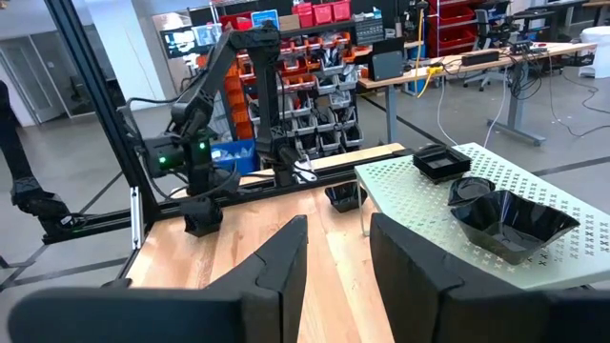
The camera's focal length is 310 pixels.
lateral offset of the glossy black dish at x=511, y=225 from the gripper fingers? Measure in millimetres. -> For the glossy black dish at x=511, y=225: 226 mm to the right.
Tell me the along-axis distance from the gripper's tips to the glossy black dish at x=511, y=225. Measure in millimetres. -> 212 mm forward.
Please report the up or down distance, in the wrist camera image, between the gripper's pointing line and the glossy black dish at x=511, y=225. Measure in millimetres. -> Shift 124 mm down to line up.
